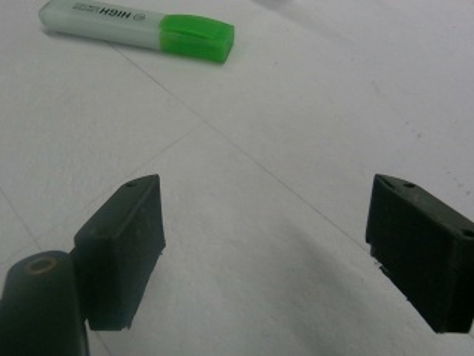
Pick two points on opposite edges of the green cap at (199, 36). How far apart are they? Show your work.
True span: about 4.1 cm
Edge pixels: (162, 30), (232, 43)
Apparent span = sqrt((232 - 162)^2 + (43 - 30)^2) = 71 px
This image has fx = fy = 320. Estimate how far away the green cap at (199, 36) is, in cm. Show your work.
Depth = focal length * true span / apparent span = 320 * 4.1 / 71 = 18.5 cm
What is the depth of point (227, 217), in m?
0.138
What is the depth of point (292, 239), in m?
0.134
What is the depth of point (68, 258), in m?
0.065
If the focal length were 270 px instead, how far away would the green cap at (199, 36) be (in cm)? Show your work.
Depth = focal length * true span / apparent span = 270 * 4.1 / 71 = 15.6 cm
